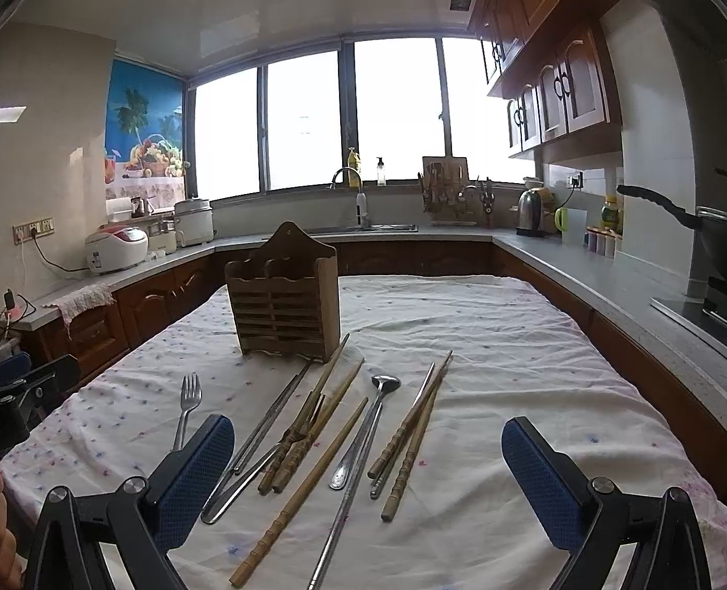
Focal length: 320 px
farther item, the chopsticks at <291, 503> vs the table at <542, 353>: table
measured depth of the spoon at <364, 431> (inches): 11.0
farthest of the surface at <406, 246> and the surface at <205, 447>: surface at <406, 246>
